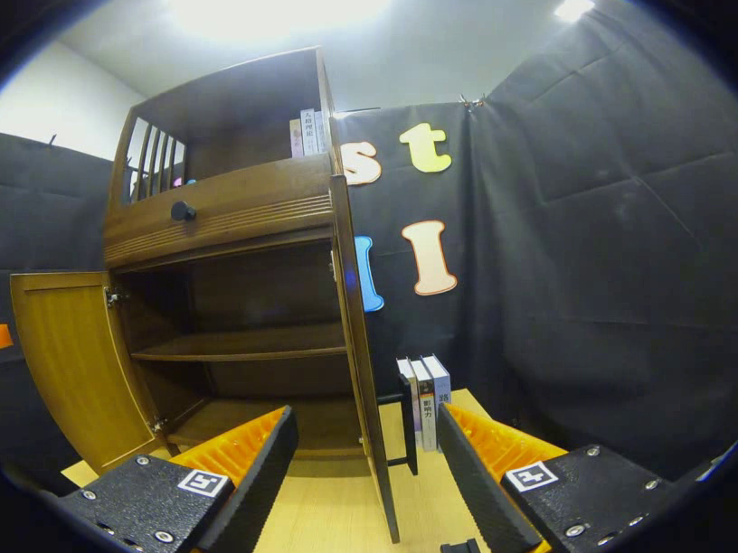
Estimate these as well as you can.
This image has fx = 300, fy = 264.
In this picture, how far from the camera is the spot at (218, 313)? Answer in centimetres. 78.1 centimetres
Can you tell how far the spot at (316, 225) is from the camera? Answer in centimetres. 45.7 centimetres
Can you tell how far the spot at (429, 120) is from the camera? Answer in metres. 1.147 metres
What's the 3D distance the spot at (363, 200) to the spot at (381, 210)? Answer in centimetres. 8.9 centimetres
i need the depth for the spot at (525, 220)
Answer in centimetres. 81.5 centimetres
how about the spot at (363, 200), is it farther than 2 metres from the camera No
